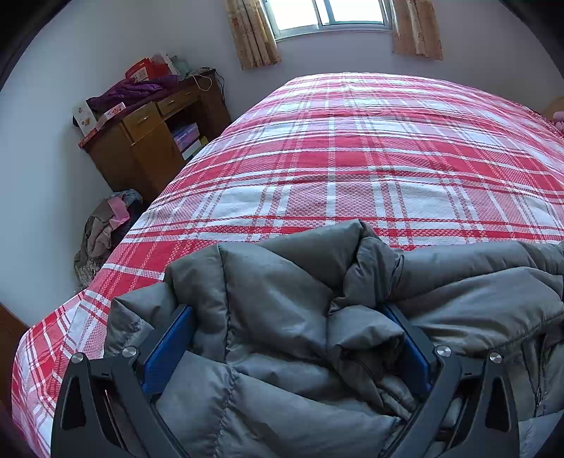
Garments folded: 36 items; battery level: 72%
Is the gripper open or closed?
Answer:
It looks open.
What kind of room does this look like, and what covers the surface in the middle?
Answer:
A bedroom; a red and white plaid bed cover.
Camera distance of the spot at pixel (387, 366)?
Answer:
Approximately 7.8 cm
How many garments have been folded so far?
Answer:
36 garments have been folded so far.
how far away is the grey puffer jacket at (282, 299) from the camera in this shot
Answer:
Approximately 9.5 cm
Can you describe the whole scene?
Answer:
A dark grey, padded garment lies bunched up on a bed with a red and white plaid cover. Behind the bed are grey walls, a window with beige curtains, and a brown wooden cabinet with items piled on it. Dark gripper parts with blue inner surfaces show at the bottom of the view.
